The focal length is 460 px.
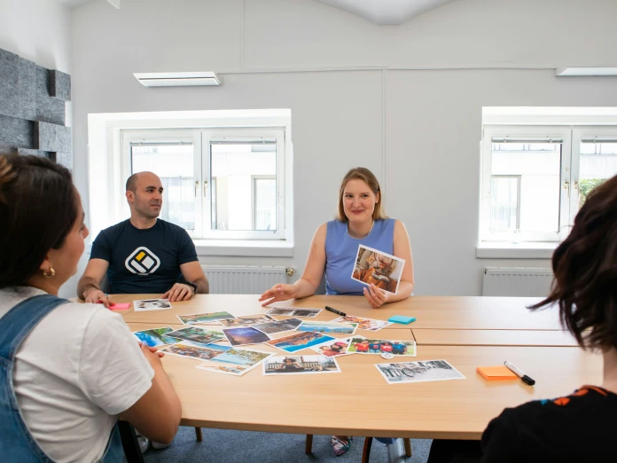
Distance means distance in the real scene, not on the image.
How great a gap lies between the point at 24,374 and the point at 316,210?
292 cm

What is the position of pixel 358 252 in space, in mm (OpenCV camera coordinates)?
(239, 100, 2217)

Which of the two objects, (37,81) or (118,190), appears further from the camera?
(118,190)

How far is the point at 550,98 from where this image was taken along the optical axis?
346cm

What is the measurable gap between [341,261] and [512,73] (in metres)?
2.16

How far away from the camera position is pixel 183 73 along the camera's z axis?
3.39 m

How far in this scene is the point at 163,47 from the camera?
12.0 feet

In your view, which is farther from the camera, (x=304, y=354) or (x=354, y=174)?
(x=354, y=174)

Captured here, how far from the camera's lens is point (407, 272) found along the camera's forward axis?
2342 mm

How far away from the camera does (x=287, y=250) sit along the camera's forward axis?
12.1 ft

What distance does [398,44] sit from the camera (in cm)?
349

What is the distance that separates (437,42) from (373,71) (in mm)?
513

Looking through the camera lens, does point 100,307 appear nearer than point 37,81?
Yes

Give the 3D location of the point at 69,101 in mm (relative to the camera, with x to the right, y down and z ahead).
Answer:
(-1962, -1066, 3788)

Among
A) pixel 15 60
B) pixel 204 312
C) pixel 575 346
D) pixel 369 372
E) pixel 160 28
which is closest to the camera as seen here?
pixel 369 372

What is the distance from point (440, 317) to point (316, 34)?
2.52m

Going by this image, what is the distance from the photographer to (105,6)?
3718 millimetres

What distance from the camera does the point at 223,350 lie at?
4.81 feet

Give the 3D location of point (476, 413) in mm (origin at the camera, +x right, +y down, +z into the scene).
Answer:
(380, 412, 1051)

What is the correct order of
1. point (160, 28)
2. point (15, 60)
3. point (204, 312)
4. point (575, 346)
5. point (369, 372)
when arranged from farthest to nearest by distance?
point (160, 28), point (15, 60), point (204, 312), point (575, 346), point (369, 372)

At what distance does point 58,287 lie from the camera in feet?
3.12

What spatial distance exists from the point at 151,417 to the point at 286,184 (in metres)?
3.20

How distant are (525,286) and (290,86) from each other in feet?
7.78
